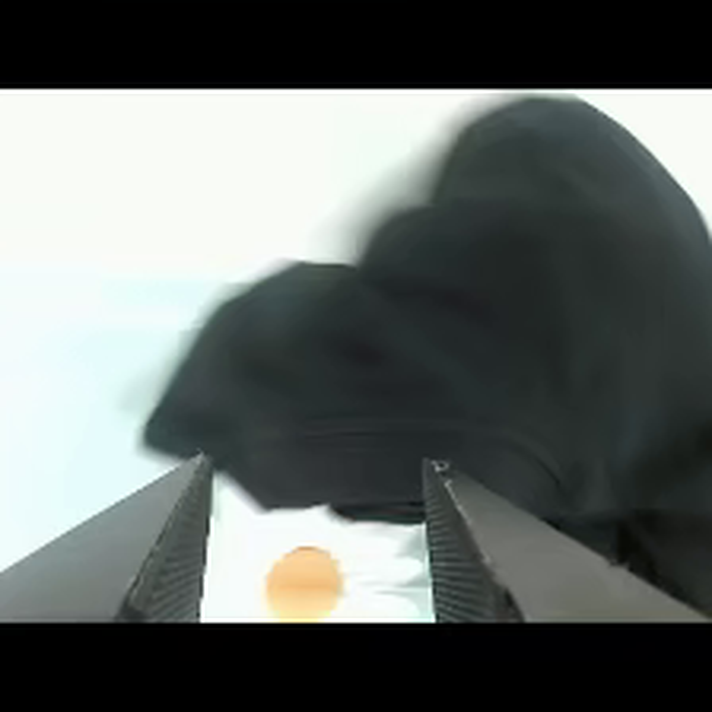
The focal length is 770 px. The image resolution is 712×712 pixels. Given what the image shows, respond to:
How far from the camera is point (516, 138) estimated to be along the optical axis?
1.072 feet

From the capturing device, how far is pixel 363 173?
0.33 meters

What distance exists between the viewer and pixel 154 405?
1.009 ft

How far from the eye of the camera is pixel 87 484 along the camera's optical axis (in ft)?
0.98

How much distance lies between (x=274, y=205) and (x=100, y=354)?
94mm

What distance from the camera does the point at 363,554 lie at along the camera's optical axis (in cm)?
34.8

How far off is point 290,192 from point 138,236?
0.07 m

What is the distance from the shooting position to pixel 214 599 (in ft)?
1.06

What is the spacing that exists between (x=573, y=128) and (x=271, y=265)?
0.14m

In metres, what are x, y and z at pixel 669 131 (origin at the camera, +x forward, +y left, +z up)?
(0.386, -0.170, 0.120)

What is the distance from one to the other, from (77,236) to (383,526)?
0.18 meters

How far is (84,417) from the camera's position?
0.971 ft

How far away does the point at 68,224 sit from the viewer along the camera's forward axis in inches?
11.35

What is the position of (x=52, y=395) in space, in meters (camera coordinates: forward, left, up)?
(0.291, 0.107, -0.010)

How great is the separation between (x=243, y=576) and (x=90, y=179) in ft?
0.57

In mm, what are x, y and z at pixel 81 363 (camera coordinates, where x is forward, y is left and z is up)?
(294, 97, 2)

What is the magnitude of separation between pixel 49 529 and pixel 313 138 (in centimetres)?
19.1

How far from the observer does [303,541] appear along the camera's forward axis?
33.6 cm
